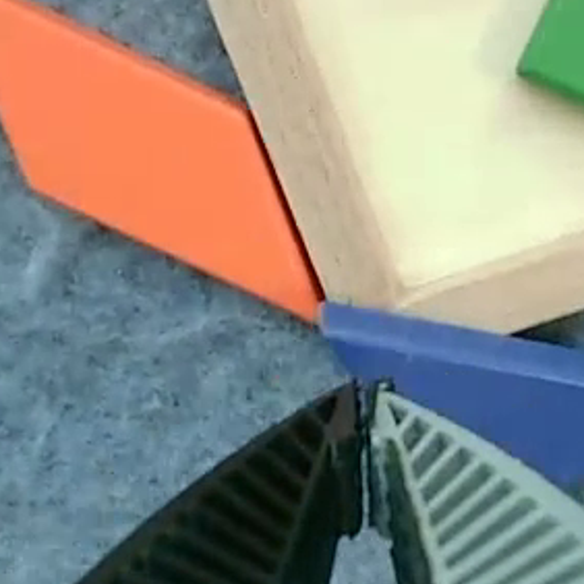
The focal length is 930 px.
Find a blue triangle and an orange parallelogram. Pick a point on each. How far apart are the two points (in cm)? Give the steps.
Blue triangle: pixel (574, 411), depth ≈ 14.3 cm
Orange parallelogram: pixel (119, 139), depth ≈ 13.9 cm
Difference across the image ≈ 7.9 cm
Depth difference = 14.3 - 13.9 = 0.4 cm
Total distance = √(difference across the image² + depth difference²) = √(7.9² + 0.4²) = 7.9 cm
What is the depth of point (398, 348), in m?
0.139
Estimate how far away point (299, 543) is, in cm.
10.1
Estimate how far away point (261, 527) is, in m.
0.100
